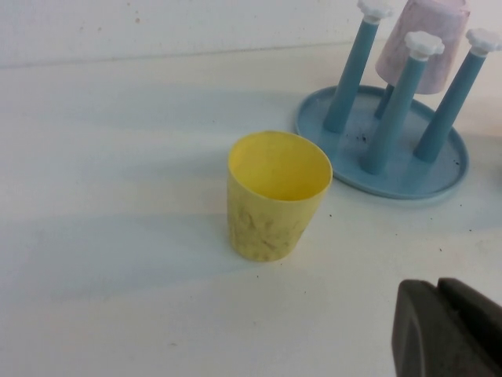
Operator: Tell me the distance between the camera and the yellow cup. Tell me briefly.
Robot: It's roughly 405 mm from the lens.
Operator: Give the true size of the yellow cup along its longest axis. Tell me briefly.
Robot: It's about 105 mm long.
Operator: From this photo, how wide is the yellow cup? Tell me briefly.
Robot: I'd put it at 74 mm.
